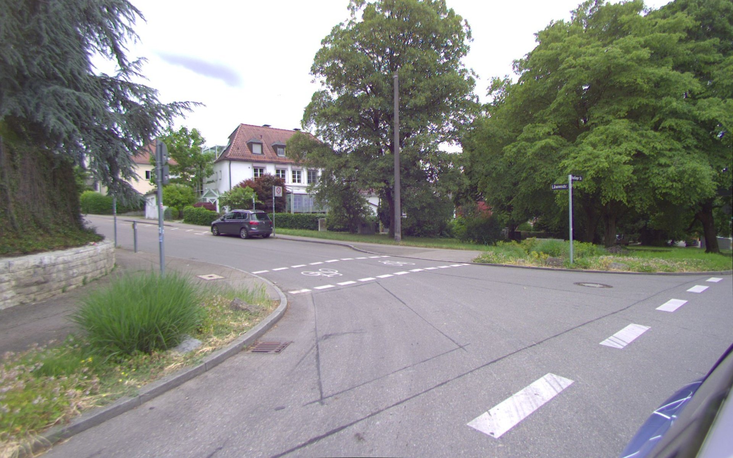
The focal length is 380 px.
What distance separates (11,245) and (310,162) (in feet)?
56.5

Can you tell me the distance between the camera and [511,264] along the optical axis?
12.7m

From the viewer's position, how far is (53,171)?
971 centimetres

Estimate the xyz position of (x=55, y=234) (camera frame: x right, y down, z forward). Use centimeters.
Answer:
(-746, 23, 924)

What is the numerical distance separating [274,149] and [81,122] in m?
34.0

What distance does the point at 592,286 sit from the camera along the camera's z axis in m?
8.99

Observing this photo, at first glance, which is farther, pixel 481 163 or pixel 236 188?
pixel 236 188

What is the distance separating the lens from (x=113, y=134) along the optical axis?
35.8 feet

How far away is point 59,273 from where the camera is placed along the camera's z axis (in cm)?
799

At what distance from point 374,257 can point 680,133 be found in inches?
638

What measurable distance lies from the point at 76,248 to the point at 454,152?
58.7ft

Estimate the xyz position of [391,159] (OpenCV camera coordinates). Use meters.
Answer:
(1.73, -3.66, 22.04)

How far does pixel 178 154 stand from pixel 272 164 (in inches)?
372

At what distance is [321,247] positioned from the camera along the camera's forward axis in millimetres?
17713

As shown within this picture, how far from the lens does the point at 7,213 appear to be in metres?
7.92

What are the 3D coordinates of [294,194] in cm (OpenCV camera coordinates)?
(-674, -291, 3805)

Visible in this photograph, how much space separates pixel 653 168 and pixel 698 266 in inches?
271

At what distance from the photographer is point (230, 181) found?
3845cm

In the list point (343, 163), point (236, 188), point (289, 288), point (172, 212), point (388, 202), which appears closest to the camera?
point (289, 288)

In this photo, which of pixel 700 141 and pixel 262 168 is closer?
pixel 700 141

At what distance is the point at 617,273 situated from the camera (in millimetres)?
11433

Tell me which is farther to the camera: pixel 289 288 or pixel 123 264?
pixel 123 264

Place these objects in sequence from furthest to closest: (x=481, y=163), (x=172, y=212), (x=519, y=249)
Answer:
(x=172, y=212) > (x=481, y=163) > (x=519, y=249)
